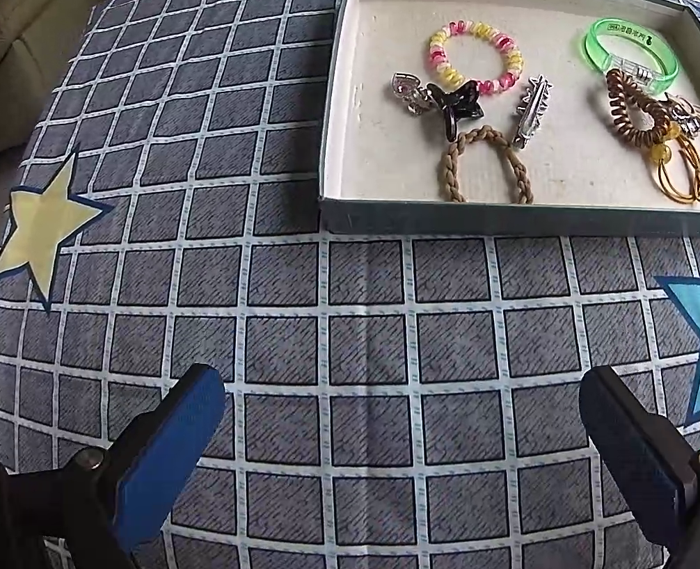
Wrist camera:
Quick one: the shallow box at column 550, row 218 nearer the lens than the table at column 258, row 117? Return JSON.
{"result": true}
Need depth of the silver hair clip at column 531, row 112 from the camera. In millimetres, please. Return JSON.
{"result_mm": 223}
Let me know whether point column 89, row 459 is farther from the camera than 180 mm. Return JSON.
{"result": false}
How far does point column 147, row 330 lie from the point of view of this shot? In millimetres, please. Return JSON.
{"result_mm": 222}
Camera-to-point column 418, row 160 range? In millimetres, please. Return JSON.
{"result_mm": 232}
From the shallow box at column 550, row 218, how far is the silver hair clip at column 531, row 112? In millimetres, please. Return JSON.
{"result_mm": 78}
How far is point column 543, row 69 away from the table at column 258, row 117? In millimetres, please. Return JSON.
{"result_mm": 195}
